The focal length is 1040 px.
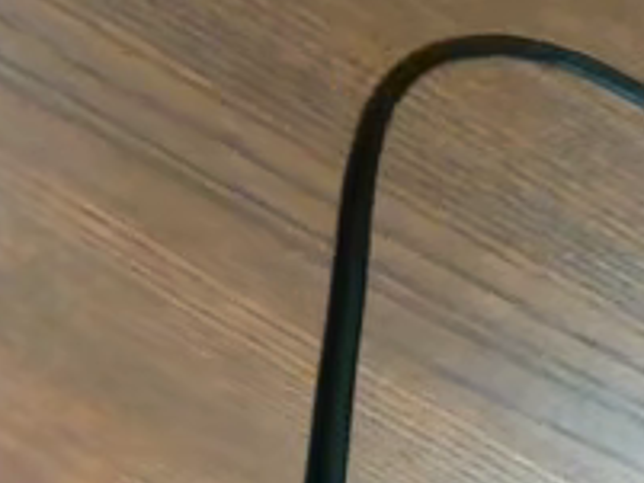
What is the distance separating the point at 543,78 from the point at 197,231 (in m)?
0.076

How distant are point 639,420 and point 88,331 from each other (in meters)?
0.120

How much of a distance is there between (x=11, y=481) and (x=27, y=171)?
0.252ft

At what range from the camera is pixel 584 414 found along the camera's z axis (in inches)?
8.70

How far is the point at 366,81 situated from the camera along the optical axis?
7.89 inches

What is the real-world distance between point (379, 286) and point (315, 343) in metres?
0.019

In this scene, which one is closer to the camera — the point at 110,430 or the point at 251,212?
the point at 251,212

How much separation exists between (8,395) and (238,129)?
0.083 metres

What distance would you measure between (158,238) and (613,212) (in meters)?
0.092

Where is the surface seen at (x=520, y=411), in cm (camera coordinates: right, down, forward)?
(4.2, 3.6, 22.2)

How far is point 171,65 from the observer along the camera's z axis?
8.03 inches

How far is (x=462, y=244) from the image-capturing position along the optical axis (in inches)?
8.28

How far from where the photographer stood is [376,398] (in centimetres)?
22.5

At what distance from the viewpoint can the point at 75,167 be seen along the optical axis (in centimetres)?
21.4

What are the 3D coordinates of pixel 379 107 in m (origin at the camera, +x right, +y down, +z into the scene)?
(0.011, -0.026, 0.202)

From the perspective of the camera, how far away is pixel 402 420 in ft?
0.742

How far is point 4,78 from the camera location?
209mm

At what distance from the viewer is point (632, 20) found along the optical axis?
0.191 metres

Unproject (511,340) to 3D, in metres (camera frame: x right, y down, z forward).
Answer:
(0.039, 0.021, 0.217)
